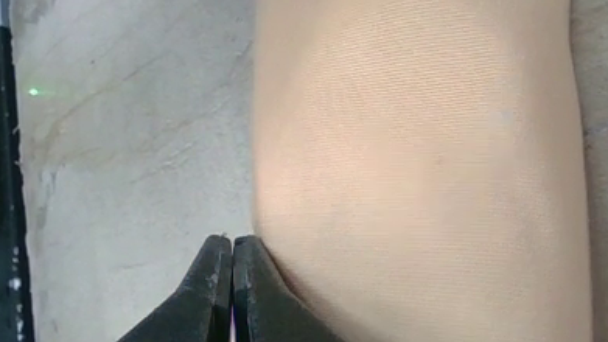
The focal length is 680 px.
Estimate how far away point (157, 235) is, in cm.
23.9
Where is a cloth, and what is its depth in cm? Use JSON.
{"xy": [422, 210], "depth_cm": 12.1}
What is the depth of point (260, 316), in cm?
9.6
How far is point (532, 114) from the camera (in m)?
0.115
